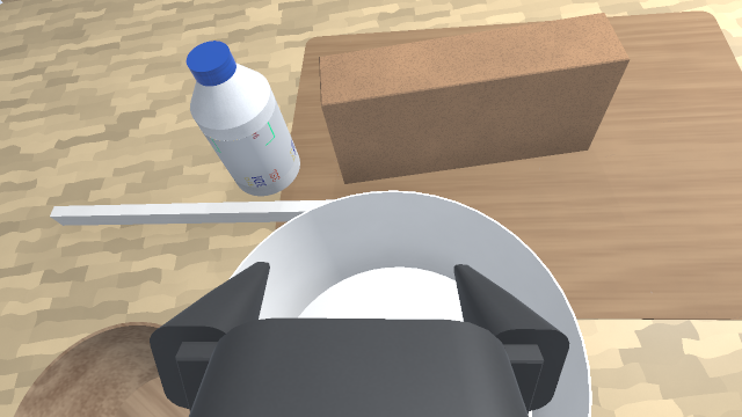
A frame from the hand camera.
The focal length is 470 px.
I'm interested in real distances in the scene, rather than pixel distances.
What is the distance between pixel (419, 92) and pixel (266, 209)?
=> Roughly 15.7 centimeters
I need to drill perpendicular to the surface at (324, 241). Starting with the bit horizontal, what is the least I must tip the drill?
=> Roughly 5 degrees
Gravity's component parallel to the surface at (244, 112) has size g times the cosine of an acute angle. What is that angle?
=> Roughly 34 degrees
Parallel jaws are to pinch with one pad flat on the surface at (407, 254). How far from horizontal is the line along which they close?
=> Roughly 6 degrees
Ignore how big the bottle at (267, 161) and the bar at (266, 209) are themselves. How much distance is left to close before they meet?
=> Roughly 1.6 centimeters
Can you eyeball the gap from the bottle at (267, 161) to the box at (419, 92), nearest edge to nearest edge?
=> Roughly 3.9 centimeters
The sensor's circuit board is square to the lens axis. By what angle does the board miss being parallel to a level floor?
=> Roughly 31 degrees
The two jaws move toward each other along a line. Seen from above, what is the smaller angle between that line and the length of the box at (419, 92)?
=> Roughly 5 degrees
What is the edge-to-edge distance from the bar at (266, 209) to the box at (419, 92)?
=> Roughly 2.5 centimeters
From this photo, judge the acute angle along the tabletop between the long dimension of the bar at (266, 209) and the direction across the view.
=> Roughly 3 degrees
